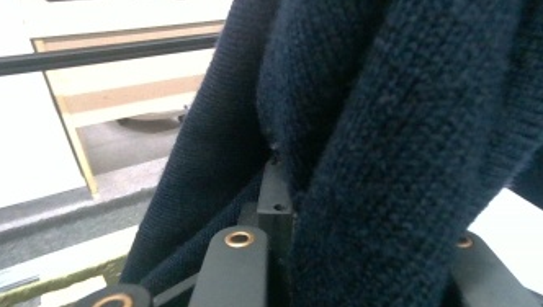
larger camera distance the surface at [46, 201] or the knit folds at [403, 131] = The surface at [46, 201].
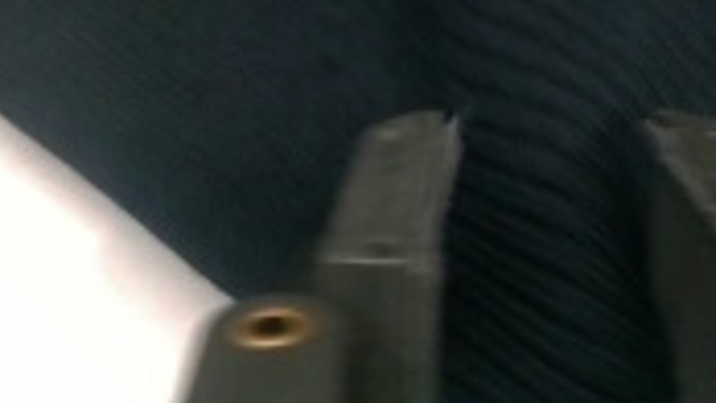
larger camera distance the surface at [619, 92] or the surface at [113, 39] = The surface at [113, 39].
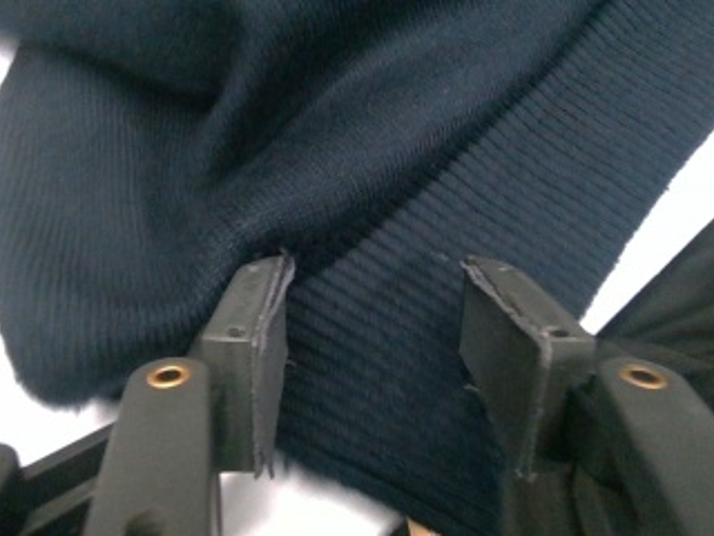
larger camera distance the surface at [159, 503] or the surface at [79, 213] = The surface at [79, 213].
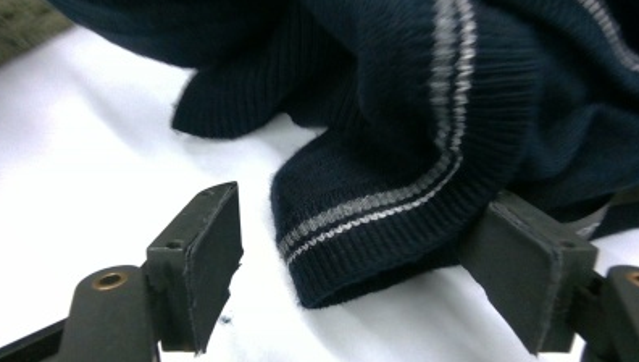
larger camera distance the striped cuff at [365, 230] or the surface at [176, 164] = The surface at [176, 164].
